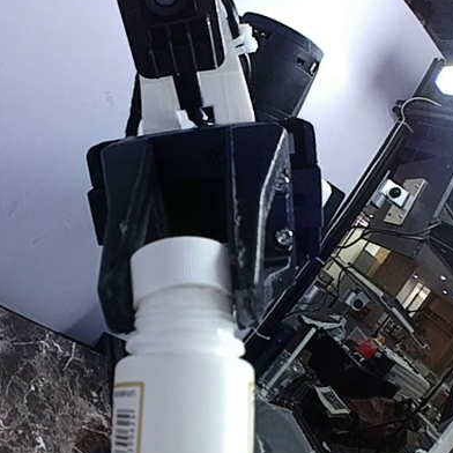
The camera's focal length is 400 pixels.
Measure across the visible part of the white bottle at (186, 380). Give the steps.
Actual size ≈ 3.1 cm
Opposite edges: (114, 380), (253, 380)
Apparent size = 253 − 114 = 139 px
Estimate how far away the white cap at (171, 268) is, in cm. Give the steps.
Actual size ≈ 2.3 cm
Opposite edges: (132, 274), (229, 261)
Apparent size = √((229 − 132)² + (274 − 261)²) = 98 px
Distance from the camera = focal length × actual size ÷ apparent size = 400 × 2.3 ÷ 98 = 9.4 cm
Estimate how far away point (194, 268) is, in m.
0.089
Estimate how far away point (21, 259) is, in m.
0.687
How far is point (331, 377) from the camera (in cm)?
327.6
